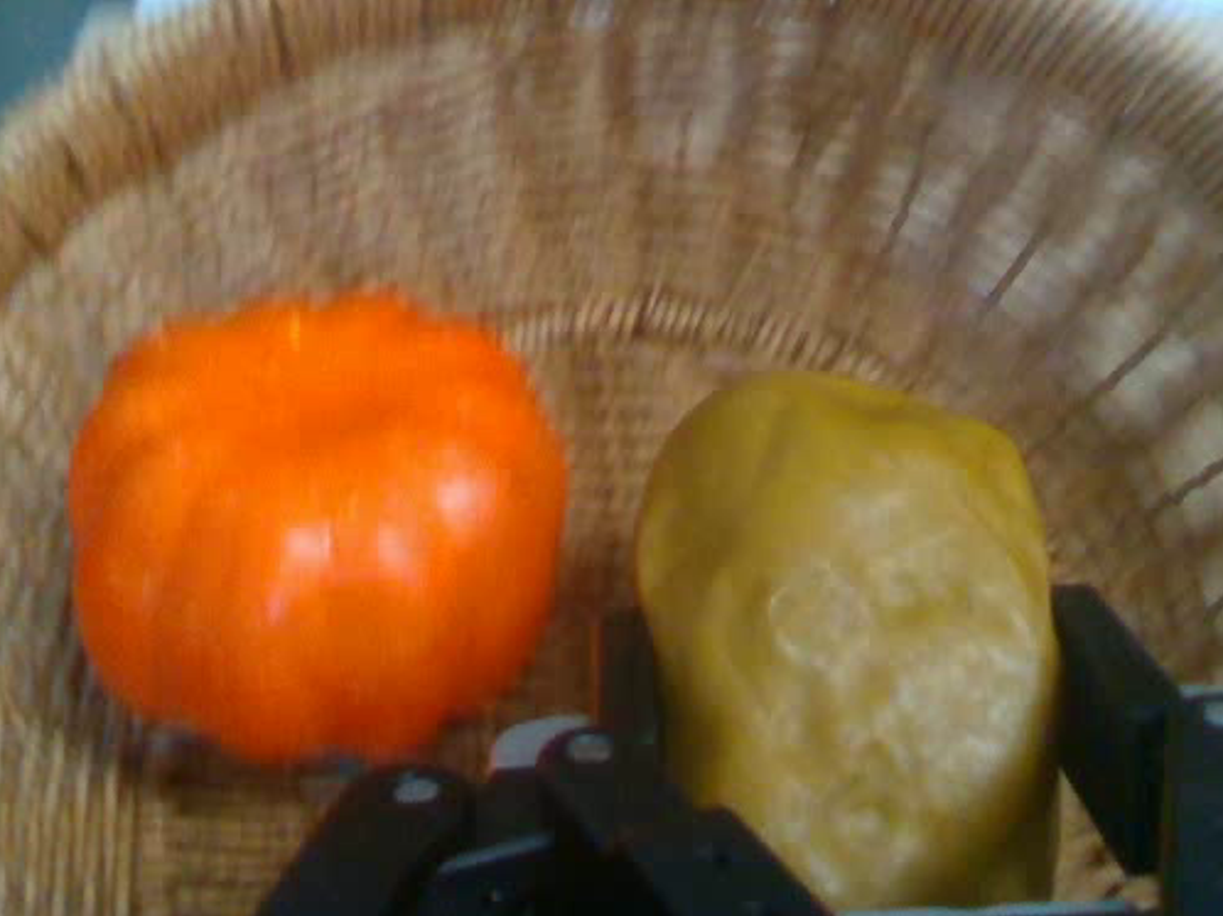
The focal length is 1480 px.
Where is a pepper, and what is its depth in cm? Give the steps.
Location: (846, 563)
Endpoints: (654, 640), (1054, 640)
Size in pixels = 1054 − 654 = 400 px
Actual size ≈ 4.5 cm
Depth = focal length × actual size / size in pixels = 1480 × 4.5 / 400 = 16.6 cm
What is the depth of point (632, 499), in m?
0.280
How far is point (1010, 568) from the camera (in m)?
0.173
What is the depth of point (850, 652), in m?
0.162
